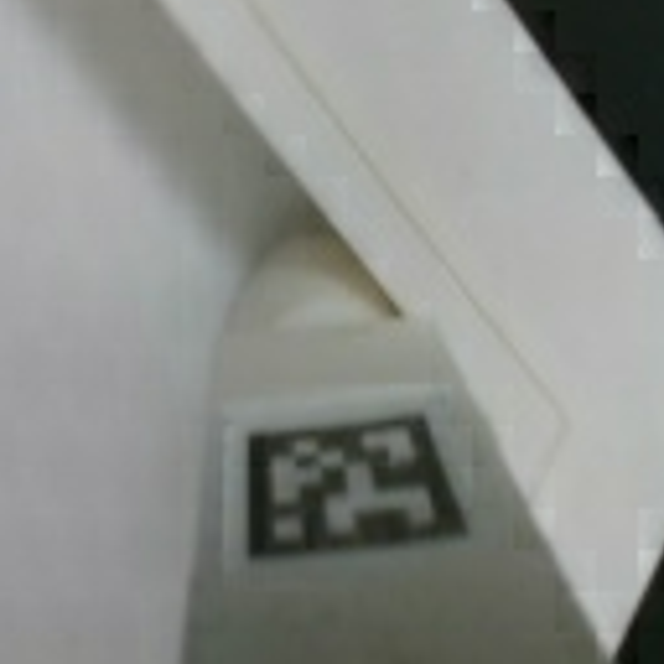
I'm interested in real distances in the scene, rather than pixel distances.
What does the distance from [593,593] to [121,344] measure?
8.1 centimetres

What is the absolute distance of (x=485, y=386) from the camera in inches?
4.74

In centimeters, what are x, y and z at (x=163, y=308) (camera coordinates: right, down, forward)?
(-2.9, -0.2, 14.0)

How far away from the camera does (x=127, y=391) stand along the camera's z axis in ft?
0.465

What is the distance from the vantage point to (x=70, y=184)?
0.135m

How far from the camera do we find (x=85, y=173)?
5.32 inches

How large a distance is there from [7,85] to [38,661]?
2.29 inches

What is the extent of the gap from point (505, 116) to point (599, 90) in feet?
0.121

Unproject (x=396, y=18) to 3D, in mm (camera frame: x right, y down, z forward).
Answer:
(9, -24, 111)

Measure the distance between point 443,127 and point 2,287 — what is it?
0.075m

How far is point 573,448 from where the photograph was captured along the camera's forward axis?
4.85 inches

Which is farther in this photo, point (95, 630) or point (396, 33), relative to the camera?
point (95, 630)

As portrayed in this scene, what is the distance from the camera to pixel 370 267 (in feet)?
0.380

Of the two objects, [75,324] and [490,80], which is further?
[75,324]

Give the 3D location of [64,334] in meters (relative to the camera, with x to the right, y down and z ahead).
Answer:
(-0.046, 0.000, 0.139)

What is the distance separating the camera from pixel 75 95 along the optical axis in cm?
13.3

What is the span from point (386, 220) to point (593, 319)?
32mm

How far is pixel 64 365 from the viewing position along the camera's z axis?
0.140 meters

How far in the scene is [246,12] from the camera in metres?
0.109

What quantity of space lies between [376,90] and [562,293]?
0.106 ft
